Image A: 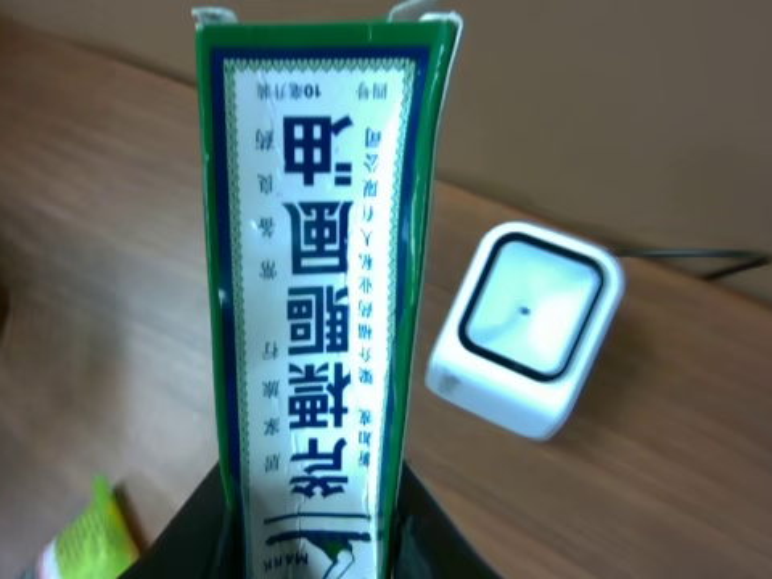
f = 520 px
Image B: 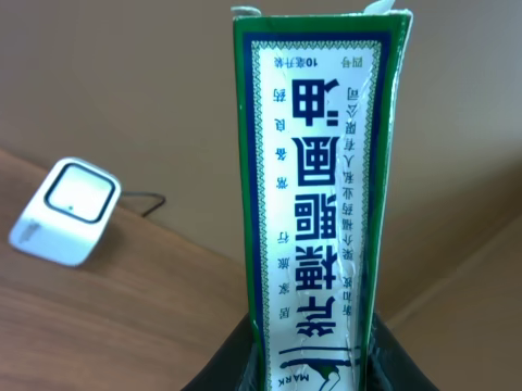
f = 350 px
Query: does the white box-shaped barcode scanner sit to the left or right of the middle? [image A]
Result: right
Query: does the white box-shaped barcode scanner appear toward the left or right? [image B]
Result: left
